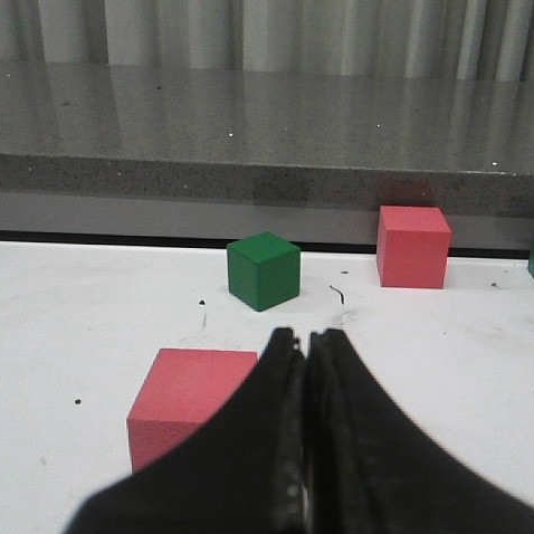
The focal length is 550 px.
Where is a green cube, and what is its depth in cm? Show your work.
Location: (264, 269)
Edge pixels: (263, 232), (263, 311)
Span in pixels = 311 - 232 = 79 px
Real span: about 7.2 cm
Distance from the camera = focal length * real span / span in pixels = 550 * 7.2 / 79 = 50.1 cm
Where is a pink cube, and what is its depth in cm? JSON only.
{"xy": [186, 403], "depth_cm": 28.7}
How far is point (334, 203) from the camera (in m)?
0.568
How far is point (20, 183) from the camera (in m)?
0.568
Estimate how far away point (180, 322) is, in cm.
46.0
